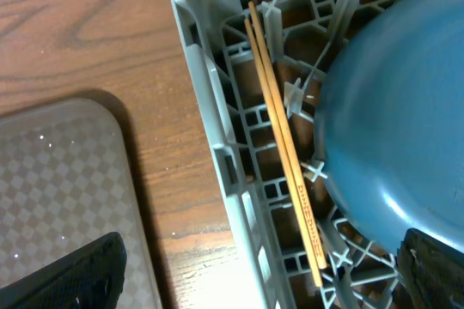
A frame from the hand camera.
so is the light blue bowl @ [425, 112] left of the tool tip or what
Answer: No.
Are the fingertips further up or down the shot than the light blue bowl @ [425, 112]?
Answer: Down.
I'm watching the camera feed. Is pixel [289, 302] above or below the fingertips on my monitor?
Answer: Below.
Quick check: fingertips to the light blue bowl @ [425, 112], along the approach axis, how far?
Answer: ~8.1 cm.
